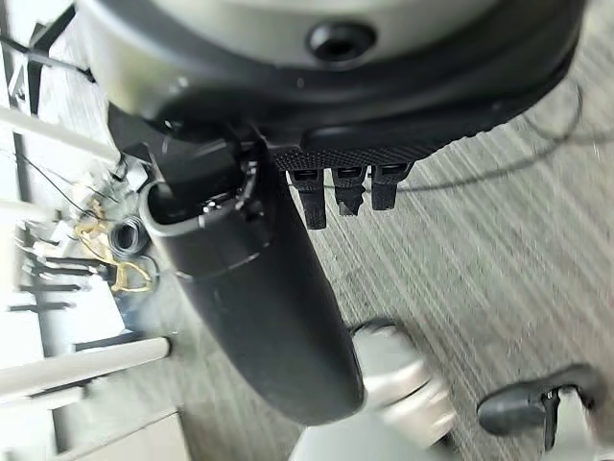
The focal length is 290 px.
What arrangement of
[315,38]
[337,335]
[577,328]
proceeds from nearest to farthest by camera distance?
1. [315,38]
2. [337,335]
3. [577,328]

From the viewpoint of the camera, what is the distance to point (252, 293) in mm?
68

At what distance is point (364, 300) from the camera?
653mm

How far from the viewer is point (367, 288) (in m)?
0.65

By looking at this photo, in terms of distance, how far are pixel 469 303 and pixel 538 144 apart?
0.33 meters

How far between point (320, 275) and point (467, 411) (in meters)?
0.64

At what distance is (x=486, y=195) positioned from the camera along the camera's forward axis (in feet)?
1.91

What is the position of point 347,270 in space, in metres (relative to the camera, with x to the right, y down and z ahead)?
(0.099, 0.072, 0.678)

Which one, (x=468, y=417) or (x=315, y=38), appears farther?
(x=468, y=417)

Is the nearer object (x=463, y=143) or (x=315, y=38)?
(x=315, y=38)

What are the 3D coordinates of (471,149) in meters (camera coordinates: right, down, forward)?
(0.343, -0.187, 0.602)

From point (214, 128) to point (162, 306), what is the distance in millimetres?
971

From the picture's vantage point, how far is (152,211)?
0.06 metres

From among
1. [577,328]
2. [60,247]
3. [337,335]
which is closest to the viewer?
[337,335]

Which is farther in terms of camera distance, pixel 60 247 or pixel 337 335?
pixel 60 247

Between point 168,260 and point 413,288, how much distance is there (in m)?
0.61

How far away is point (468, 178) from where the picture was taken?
597mm

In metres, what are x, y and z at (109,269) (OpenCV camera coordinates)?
(-0.657, 0.100, 0.978)

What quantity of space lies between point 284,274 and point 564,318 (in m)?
0.65

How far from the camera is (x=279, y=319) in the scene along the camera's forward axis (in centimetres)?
7.3

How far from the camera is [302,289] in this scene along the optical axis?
73 millimetres

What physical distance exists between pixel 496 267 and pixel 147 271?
37.50 inches

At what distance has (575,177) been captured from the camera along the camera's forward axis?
0.53m
